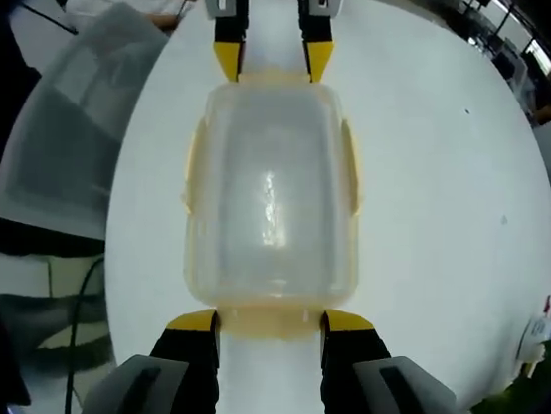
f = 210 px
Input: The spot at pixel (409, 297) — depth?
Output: 7.3 in.
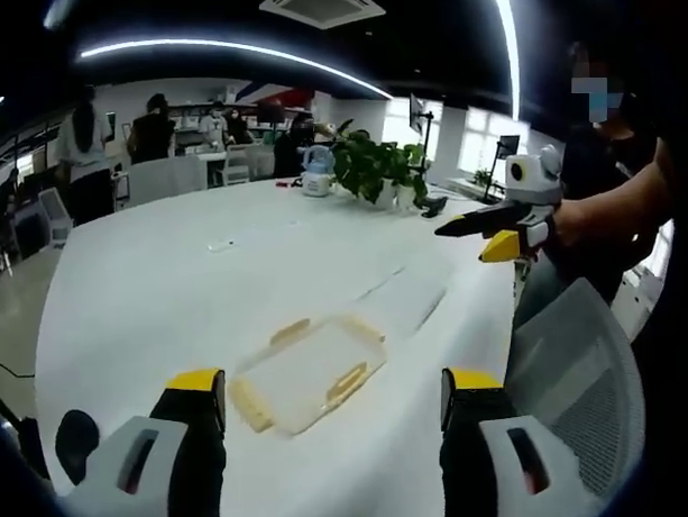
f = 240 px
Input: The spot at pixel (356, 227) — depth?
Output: 27.0 in.
